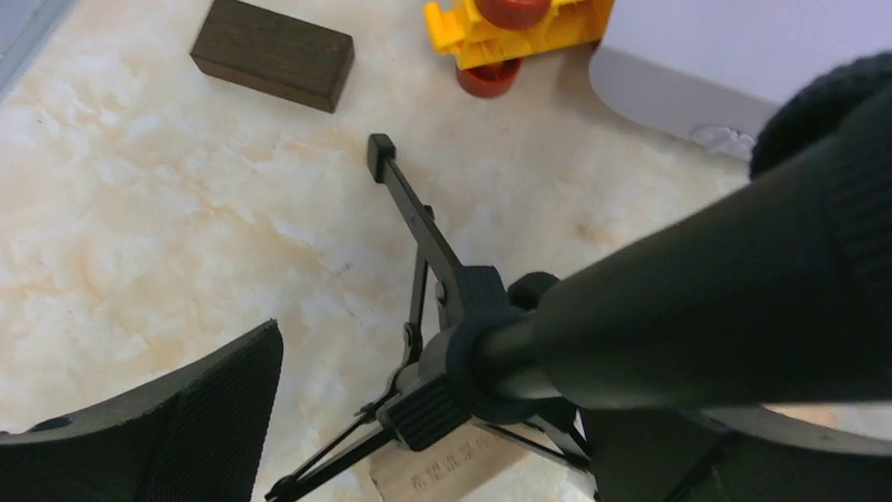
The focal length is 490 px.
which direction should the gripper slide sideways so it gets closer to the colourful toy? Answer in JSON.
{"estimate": "right"}
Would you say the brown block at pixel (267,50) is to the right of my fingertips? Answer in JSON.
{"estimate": false}
